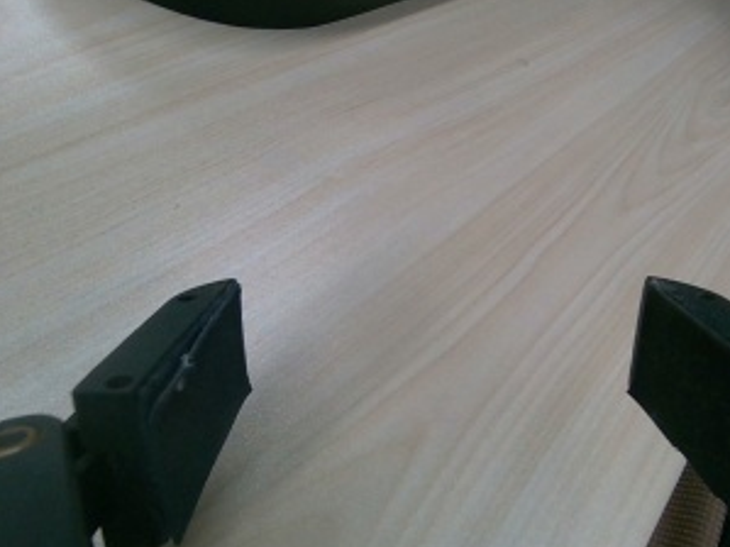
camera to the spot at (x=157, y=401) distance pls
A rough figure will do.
0.07 m
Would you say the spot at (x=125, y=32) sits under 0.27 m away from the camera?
yes
